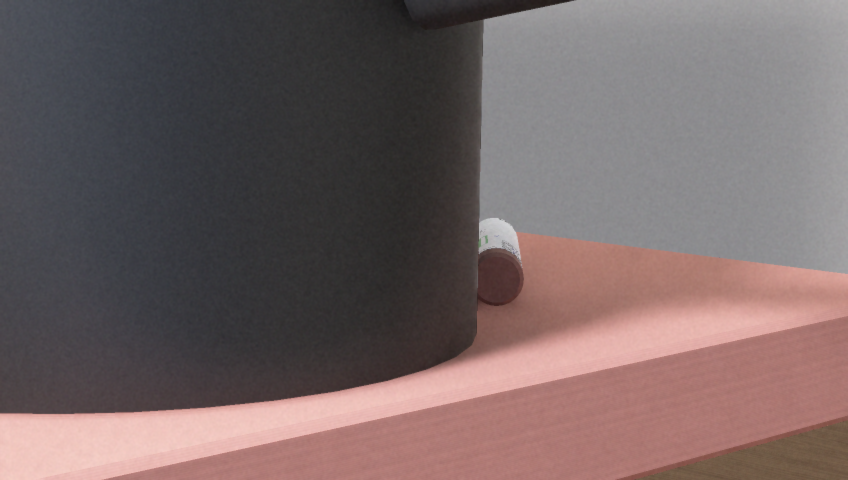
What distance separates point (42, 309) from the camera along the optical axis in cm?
39.8

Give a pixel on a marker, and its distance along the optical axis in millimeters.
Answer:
(498, 263), 518 millimeters

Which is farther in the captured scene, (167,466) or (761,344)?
(761,344)

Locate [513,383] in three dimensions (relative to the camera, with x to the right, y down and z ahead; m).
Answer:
(0.019, 0.030, 0.433)

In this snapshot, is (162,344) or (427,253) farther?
(427,253)

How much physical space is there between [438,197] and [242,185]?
0.176ft

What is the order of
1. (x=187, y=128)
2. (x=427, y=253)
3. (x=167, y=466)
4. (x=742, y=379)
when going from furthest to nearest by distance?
(x=742, y=379)
(x=427, y=253)
(x=187, y=128)
(x=167, y=466)

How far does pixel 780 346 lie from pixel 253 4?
170mm

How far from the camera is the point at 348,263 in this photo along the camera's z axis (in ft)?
1.37

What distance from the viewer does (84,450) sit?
0.37 m

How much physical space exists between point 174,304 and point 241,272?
0.01 meters

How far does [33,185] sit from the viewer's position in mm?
394

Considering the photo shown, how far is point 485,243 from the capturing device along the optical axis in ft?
1.77

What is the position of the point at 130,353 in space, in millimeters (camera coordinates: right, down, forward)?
(-57, 22, 400)

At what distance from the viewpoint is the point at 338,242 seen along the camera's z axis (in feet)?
1.36

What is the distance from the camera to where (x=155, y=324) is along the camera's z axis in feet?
1.31

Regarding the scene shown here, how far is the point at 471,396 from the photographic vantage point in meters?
0.42

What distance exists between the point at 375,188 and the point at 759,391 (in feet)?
0.41
